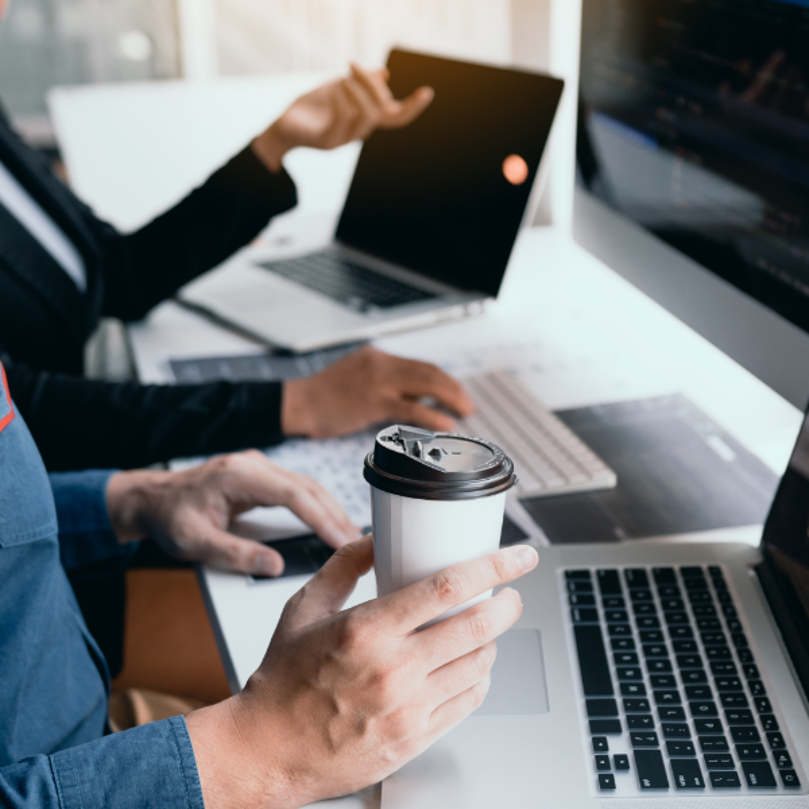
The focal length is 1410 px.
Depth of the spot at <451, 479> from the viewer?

82.1cm

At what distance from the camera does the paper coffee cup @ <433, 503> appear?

82.9cm

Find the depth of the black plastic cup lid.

82.7cm

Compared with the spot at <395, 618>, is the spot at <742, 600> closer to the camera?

No

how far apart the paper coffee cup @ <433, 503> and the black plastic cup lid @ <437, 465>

2.3cm

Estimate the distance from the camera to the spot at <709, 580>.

103.3cm

